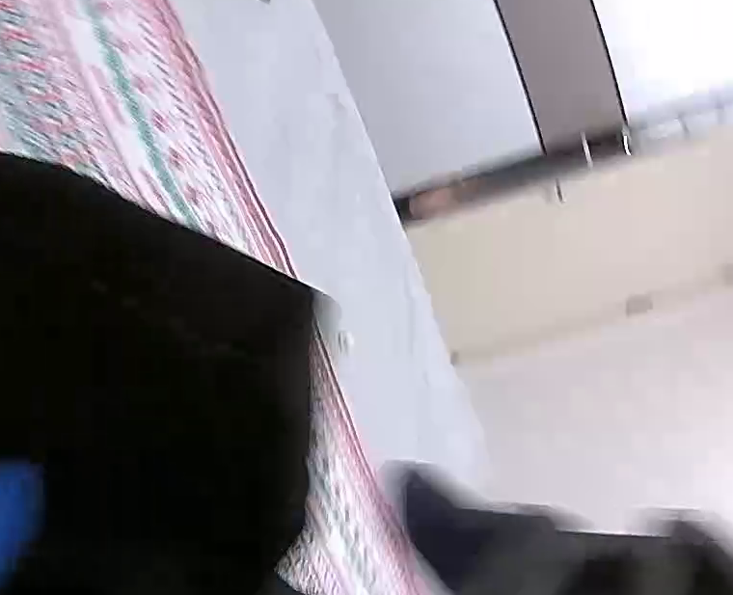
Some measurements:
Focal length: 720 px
1. The spot at (x=469, y=116) closer than 4 m to the lens? Yes or no?
Yes.
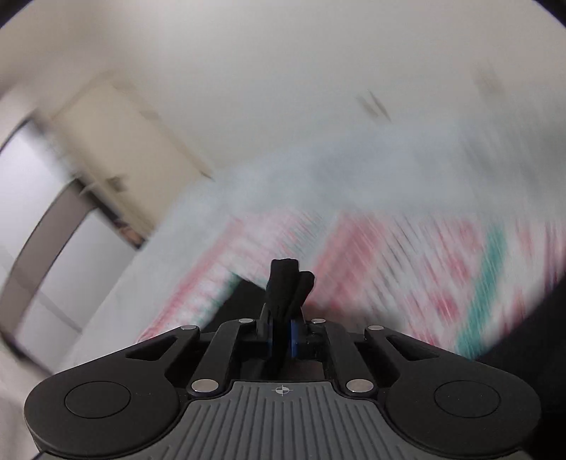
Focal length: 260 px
2. The spot at (x=332, y=262) closer than 0.6 m to the lens? Yes or no?
Yes.
